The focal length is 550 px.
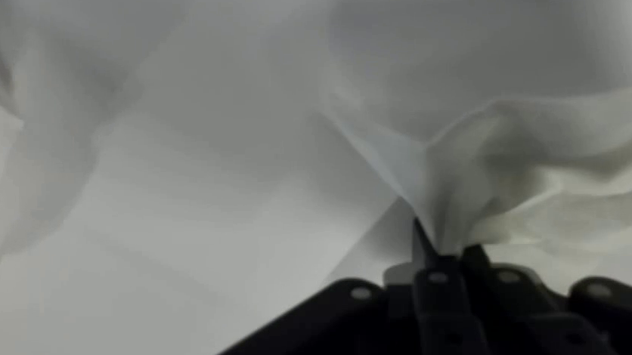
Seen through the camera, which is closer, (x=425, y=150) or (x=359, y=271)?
(x=425, y=150)

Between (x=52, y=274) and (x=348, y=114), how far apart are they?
12.9 cm

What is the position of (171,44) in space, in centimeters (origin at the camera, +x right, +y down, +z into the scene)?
(-3.8, -3.5, 14.9)

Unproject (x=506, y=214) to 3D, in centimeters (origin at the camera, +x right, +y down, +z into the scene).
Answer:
(5.2, 1.0, 14.9)

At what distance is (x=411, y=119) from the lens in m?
0.151

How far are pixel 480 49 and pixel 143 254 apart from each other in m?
0.131

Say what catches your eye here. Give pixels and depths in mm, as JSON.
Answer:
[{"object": "white napkin", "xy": [583, 171], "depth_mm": 146}]

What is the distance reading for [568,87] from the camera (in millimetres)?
140

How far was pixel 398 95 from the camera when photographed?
14.8 cm

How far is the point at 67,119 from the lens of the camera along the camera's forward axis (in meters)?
0.167

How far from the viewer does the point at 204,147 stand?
16.7cm

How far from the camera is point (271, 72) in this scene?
15.0 cm

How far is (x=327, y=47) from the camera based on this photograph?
0.470ft

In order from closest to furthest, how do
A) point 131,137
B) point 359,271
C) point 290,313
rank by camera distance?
point 290,313 → point 131,137 → point 359,271

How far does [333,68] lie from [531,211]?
6.6 cm

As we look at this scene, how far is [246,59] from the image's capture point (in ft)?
0.488

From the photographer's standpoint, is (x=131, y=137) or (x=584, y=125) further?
(x=131, y=137)

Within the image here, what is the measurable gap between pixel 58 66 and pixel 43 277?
0.089m
